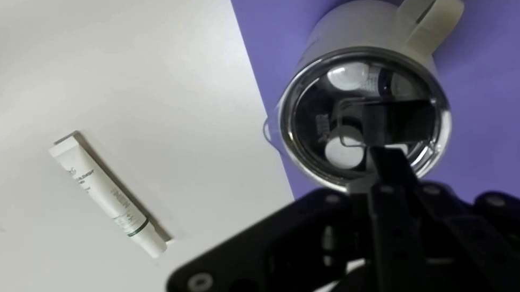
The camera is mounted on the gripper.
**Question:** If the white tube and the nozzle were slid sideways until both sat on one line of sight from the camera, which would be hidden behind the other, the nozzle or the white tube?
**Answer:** the white tube

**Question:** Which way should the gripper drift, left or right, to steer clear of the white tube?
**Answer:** right

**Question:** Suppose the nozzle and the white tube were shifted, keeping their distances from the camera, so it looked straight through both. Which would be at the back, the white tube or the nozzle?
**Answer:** the white tube

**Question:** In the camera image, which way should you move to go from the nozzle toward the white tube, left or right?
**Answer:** left

